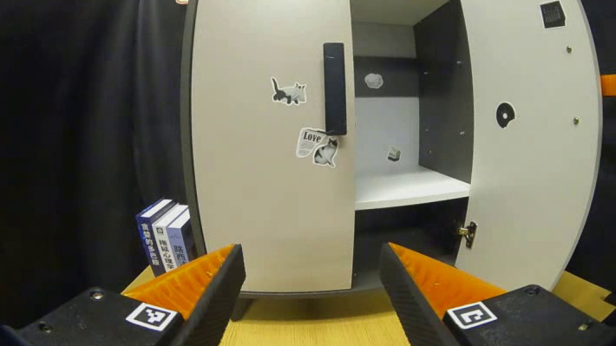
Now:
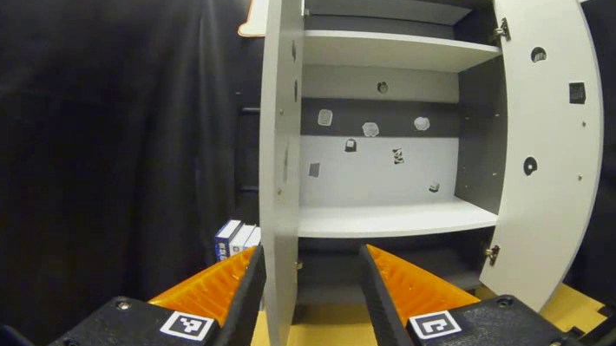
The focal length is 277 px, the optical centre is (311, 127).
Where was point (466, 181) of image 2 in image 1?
[430, 146]
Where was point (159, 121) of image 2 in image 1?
[91, 95]
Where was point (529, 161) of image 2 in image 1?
[503, 109]
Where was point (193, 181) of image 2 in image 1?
[133, 161]
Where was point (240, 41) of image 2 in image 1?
[178, 8]
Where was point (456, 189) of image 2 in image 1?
[420, 157]
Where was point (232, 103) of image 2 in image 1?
[169, 73]
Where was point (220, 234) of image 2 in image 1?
[144, 214]
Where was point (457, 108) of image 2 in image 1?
[415, 64]
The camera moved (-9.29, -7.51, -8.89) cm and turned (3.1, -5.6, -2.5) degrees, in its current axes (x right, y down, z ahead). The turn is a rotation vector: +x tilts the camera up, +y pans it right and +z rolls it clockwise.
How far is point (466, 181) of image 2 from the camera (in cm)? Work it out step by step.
Match in image 1: (430, 146)
Lens distortion: too large to triangulate
Depth by eye ~ 71.8 cm
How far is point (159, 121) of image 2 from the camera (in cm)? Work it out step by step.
Match in image 1: (91, 95)
Lens distortion: too large to triangulate
Depth by eye ~ 74.8 cm
